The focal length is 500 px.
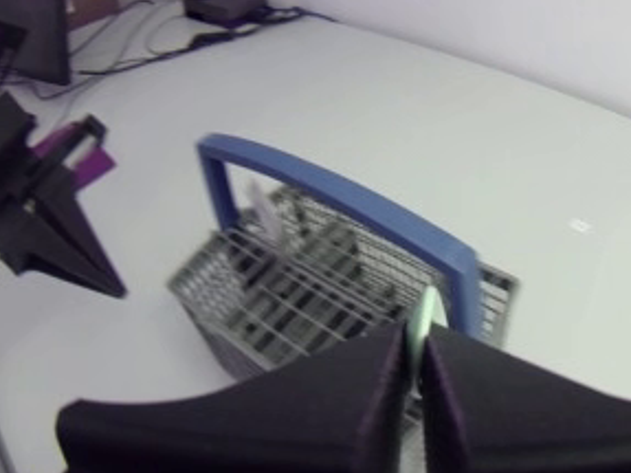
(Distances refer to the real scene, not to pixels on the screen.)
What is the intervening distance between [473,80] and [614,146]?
26.3 cm

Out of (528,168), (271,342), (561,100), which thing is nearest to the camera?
(271,342)

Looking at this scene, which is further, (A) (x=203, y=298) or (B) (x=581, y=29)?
(B) (x=581, y=29)

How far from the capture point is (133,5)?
1432 millimetres

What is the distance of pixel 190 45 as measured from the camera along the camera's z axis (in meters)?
1.023

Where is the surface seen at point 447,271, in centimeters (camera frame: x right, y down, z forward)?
(6.1, 1.7, 22.8)

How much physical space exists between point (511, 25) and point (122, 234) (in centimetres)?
66.0

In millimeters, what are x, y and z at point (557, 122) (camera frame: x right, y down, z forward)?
(338, -162, 633)

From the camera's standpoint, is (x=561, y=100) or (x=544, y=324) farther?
(x=561, y=100)

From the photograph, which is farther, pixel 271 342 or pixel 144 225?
pixel 144 225

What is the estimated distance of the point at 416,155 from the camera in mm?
627

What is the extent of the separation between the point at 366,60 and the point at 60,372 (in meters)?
0.695

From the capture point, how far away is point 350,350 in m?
0.082

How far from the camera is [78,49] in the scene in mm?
1206

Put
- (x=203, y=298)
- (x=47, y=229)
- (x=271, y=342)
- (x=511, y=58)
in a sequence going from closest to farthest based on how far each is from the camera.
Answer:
(x=47, y=229)
(x=271, y=342)
(x=203, y=298)
(x=511, y=58)

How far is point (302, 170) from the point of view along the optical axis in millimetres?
275

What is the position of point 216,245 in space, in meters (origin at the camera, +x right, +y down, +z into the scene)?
(-0.079, 0.008, 0.395)

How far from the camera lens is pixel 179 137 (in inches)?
30.05

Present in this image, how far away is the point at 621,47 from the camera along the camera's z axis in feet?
1.905

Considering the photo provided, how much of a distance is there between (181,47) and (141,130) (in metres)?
0.349

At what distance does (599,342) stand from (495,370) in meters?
0.402

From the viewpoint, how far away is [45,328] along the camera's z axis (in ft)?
1.718

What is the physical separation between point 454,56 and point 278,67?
12.66 inches
